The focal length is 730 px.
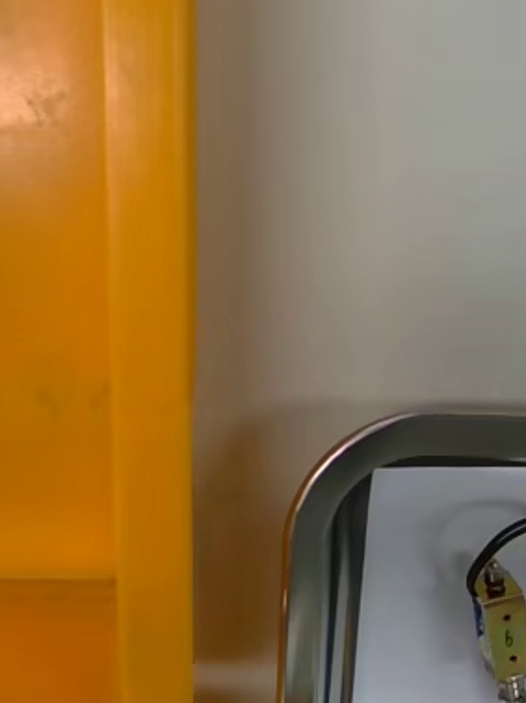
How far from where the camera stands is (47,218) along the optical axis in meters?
0.207

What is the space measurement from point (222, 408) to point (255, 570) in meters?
0.055

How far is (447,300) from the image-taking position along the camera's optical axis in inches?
8.52

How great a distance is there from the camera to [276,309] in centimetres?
21.5

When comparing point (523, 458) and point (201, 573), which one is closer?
point (523, 458)

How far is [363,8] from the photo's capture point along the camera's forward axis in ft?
0.663

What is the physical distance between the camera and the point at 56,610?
213mm

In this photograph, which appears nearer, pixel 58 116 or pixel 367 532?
pixel 58 116

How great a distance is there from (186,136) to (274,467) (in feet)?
0.373

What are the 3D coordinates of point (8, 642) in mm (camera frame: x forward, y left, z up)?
(197, 71, -81)

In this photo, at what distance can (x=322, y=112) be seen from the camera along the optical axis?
0.206m

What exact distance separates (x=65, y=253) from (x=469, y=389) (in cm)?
12.5

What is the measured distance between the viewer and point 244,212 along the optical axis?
0.210m

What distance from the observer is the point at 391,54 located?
204mm

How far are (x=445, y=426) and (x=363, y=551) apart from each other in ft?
0.186

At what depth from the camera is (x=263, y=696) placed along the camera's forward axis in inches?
9.37

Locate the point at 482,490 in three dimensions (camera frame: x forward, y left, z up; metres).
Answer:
(0.225, -0.068, -0.043)

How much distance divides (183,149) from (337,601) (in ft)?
0.483

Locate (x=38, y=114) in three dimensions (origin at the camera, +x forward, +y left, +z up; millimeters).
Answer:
(202, 61, 63)

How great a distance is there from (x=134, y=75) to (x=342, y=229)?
0.290ft
